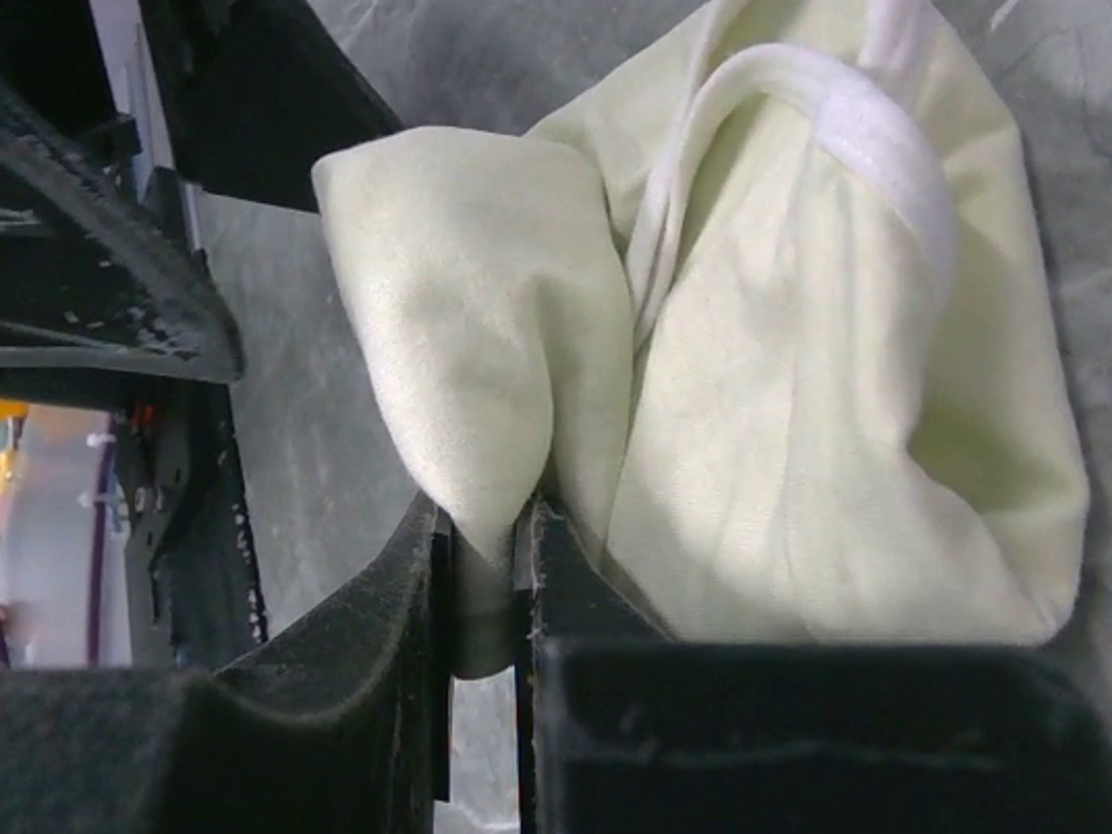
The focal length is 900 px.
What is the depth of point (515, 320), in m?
0.132
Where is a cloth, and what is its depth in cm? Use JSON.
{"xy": [696, 295], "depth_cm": 12.4}
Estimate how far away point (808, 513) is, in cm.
9.4
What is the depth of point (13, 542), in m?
0.727
